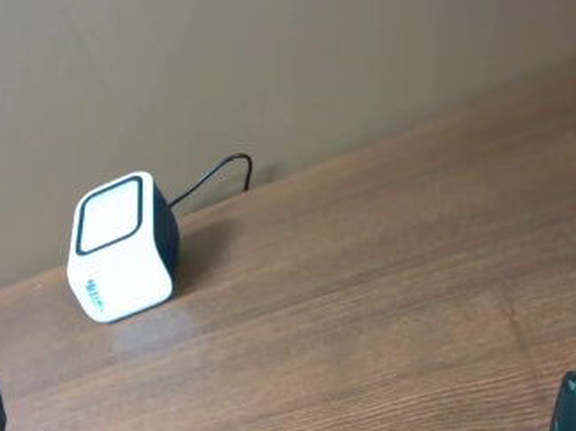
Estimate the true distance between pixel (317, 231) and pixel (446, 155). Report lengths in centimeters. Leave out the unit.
13.9
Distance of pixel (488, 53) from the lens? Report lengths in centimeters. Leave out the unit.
59.9
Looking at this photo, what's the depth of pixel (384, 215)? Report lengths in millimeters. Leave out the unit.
487
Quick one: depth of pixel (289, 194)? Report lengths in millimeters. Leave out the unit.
596
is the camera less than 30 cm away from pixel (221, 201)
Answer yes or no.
no
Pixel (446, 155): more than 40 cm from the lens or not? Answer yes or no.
yes
